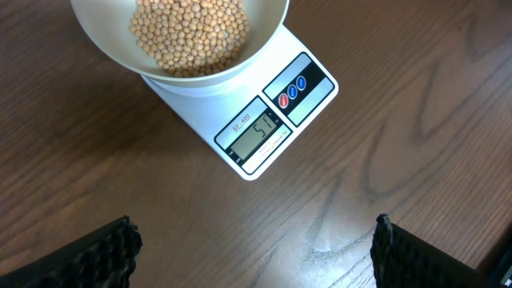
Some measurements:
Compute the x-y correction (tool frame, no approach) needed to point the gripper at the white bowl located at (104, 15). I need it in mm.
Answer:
Move the gripper 130mm to the left and 74mm up.
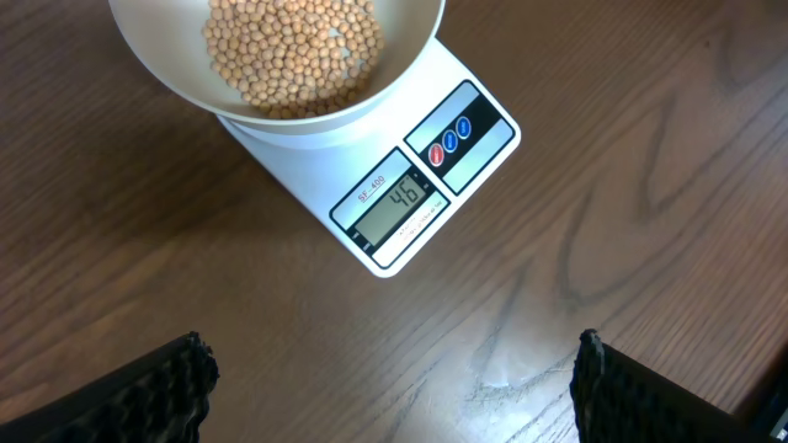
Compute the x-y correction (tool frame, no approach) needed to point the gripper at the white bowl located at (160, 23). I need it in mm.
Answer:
Move the gripper 130mm to the left and 74mm up.
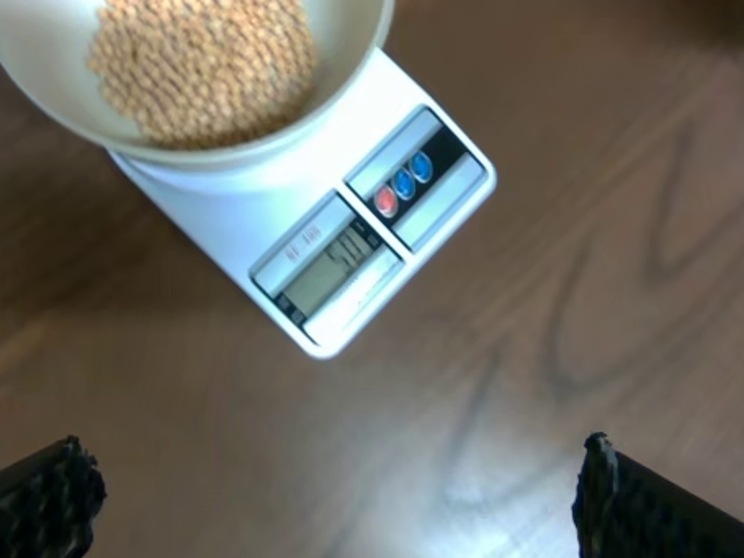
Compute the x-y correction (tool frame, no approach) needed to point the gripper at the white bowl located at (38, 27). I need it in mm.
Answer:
Move the gripper 136mm to the left and 74mm up.
